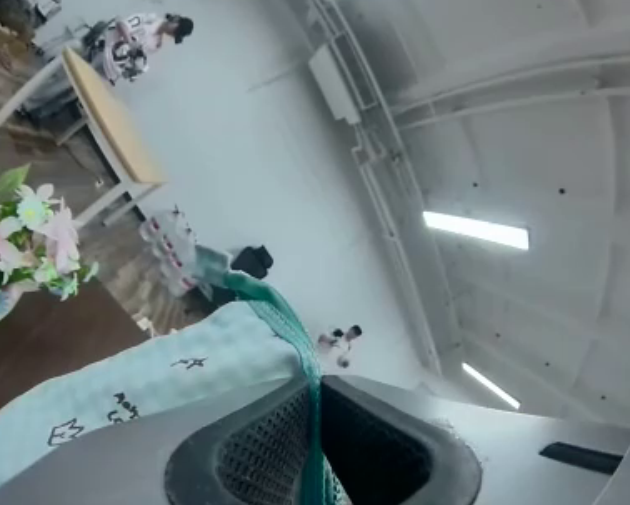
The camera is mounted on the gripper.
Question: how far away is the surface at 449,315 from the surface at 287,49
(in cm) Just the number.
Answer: 534.0

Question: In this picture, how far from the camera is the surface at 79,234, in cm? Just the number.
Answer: 145.4

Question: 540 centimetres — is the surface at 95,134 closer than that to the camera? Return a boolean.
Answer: true

